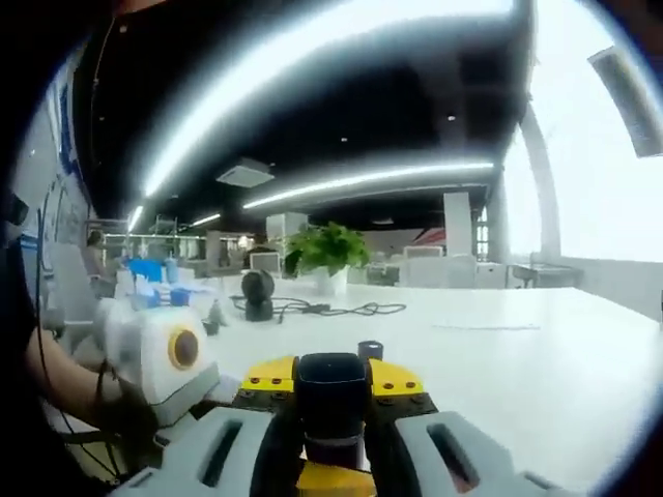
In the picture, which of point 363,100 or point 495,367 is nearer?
point 495,367

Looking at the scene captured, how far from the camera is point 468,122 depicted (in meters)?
2.092

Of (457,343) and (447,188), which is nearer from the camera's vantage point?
(457,343)

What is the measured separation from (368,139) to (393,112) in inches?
25.93

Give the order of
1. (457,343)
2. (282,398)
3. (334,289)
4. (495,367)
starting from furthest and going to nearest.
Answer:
(334,289)
(457,343)
(495,367)
(282,398)

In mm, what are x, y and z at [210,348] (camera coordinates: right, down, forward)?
(-255, 183, 343)

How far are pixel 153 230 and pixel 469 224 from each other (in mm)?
6983

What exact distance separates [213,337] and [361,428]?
17.44 inches

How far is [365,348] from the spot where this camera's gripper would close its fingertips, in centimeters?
10.1

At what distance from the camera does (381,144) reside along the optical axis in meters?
2.892

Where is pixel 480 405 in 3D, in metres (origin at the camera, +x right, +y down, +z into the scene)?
(0.164, 0.179, 0.174)

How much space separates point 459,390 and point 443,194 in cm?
479.9

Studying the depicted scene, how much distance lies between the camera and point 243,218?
480.4 cm

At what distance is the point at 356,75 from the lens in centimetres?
157.0

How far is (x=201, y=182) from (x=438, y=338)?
14.906 ft

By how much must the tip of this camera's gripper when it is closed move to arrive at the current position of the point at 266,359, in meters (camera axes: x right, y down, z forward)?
(-0.139, 0.125, 0.201)

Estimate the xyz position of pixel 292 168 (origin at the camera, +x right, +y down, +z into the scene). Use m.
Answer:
(-0.853, -1.498, 3.545)

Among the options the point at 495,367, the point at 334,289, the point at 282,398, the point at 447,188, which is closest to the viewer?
the point at 282,398

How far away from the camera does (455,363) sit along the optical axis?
28.8 centimetres

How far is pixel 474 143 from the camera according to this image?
8.274 ft

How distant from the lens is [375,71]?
1.518 metres

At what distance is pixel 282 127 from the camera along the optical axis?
7.879ft

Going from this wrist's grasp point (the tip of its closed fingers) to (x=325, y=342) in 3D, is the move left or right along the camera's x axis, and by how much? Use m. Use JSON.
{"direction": "left", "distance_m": 0.044}

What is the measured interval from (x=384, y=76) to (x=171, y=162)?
333.7 centimetres

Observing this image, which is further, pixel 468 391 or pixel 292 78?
pixel 292 78

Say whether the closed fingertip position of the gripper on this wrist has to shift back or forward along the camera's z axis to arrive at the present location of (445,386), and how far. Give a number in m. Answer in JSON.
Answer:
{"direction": "forward", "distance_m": 0.104}

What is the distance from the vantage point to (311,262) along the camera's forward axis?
87.2cm
